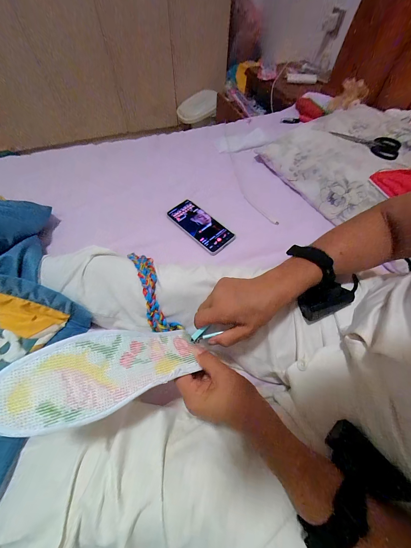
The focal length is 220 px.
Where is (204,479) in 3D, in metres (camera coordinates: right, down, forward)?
(-0.001, 0.225, 0.244)

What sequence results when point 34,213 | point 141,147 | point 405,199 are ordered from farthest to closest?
point 141,147 → point 34,213 → point 405,199

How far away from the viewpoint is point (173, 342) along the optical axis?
28.4 centimetres

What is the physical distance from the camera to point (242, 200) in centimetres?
57.0

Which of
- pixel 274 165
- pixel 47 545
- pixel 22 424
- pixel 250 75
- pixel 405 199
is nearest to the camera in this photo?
pixel 22 424

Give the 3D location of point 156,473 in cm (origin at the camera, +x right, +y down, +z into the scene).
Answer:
(-5.3, 21.7, 24.3)

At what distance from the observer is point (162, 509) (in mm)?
219

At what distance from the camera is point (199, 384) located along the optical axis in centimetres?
26.2

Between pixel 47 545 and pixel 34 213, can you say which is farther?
pixel 34 213

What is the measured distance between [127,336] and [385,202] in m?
0.401

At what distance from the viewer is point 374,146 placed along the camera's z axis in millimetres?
595

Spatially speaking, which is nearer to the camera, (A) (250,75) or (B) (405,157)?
(B) (405,157)

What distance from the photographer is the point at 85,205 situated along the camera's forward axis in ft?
1.826

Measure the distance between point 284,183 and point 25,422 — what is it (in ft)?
2.190

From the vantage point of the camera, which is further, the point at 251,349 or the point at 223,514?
the point at 251,349

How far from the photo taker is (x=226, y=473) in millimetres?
251

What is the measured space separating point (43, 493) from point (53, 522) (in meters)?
0.028

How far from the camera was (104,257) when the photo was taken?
404mm

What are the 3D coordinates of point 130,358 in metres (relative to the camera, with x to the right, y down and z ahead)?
(-0.080, 0.090, 0.237)

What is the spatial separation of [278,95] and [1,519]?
1.728 m

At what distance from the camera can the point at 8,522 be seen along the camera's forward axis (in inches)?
8.70

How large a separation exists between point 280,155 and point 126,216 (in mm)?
453

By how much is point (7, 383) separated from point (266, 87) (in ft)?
5.293
